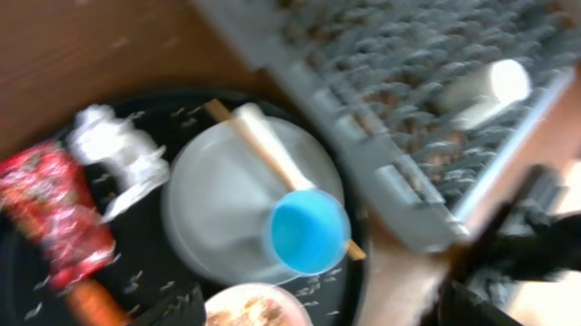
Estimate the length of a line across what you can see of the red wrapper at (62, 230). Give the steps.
Actual span: about 12.1 cm
Endpoints: (23, 152), (85, 276)
Span in the image = sqrt((85 - 23)^2 + (276 - 152)^2) = 139 px
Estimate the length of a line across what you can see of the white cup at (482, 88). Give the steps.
Actual span: about 6.4 cm
Endpoints: (473, 73), (498, 114)
Span in the image = sqrt((498 - 473)^2 + (114 - 73)^2) = 48 px
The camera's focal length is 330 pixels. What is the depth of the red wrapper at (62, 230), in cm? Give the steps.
Distance = focal length * actual span / span in the image = 330 * 12.1 / 139 = 28.7 cm
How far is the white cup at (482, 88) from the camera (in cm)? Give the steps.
Distance = focal length * actual span / span in the image = 330 * 6.4 / 48 = 44.0 cm
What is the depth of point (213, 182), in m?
0.360
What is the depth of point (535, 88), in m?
0.543
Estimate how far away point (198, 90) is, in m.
0.365
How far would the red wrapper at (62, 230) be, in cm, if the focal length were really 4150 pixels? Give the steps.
Distance = focal length * actual span / span in the image = 4150 * 12.1 / 139 = 361.3 cm
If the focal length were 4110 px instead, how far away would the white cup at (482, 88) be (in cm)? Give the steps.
Distance = focal length * actual span / span in the image = 4110 * 6.4 / 48 = 548.0 cm
